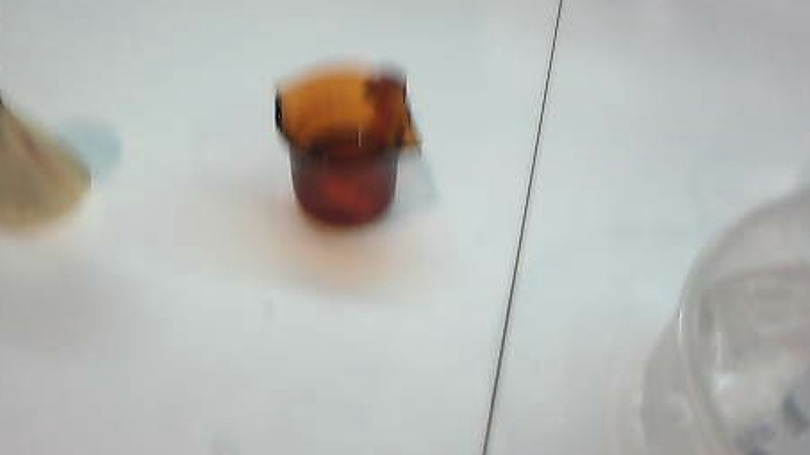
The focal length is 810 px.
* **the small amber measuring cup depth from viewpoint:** 38.6cm
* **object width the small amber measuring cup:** 5.6cm
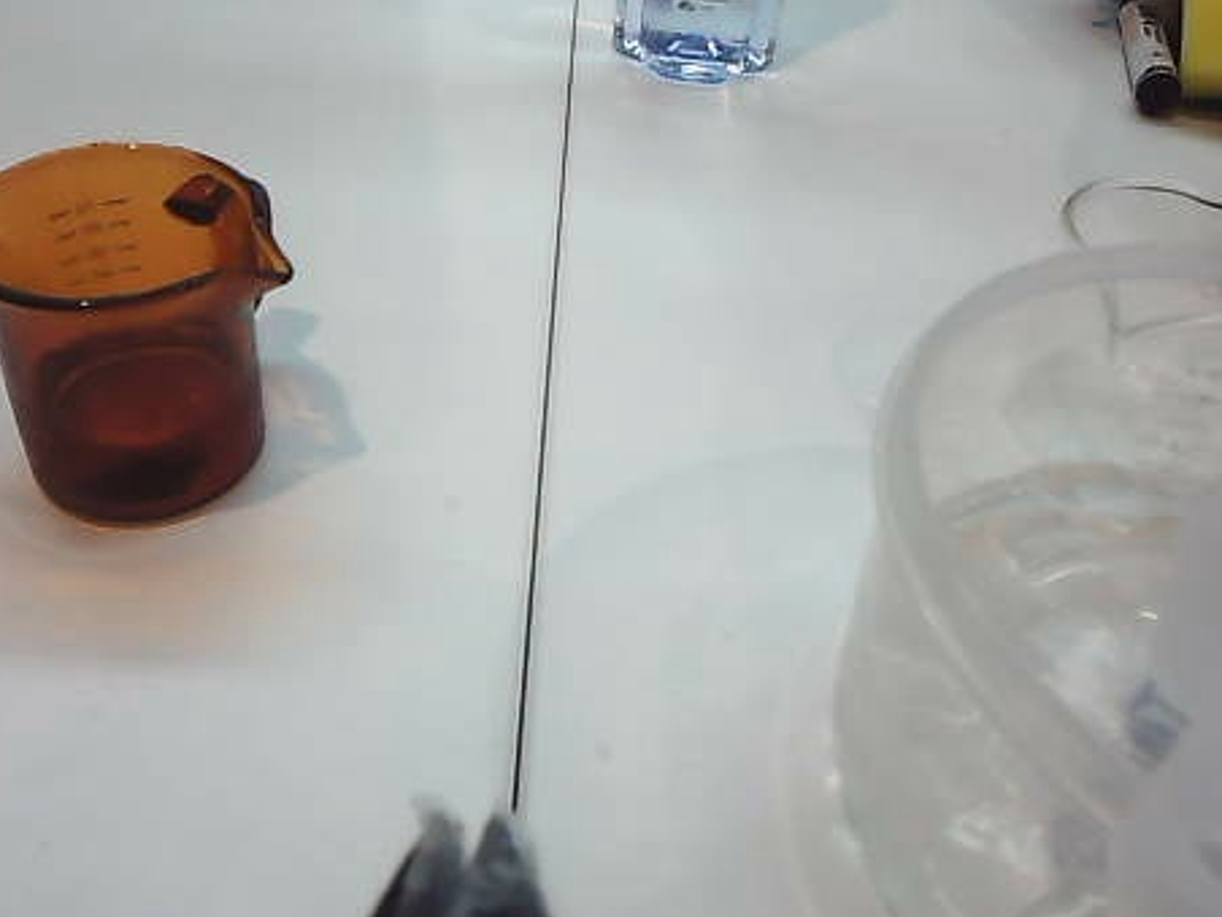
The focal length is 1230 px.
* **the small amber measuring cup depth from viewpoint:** 27.1cm
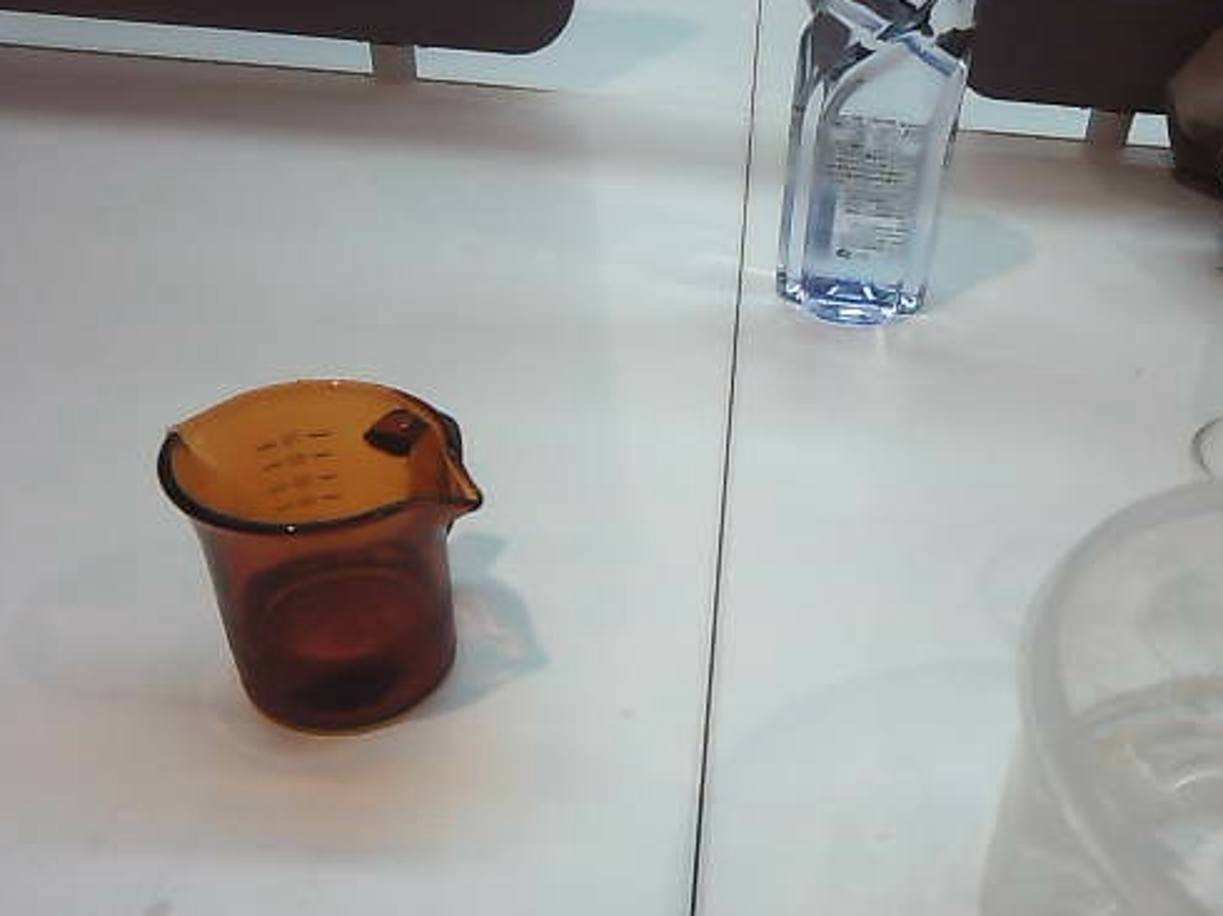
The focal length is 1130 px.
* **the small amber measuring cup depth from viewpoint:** 27.3cm
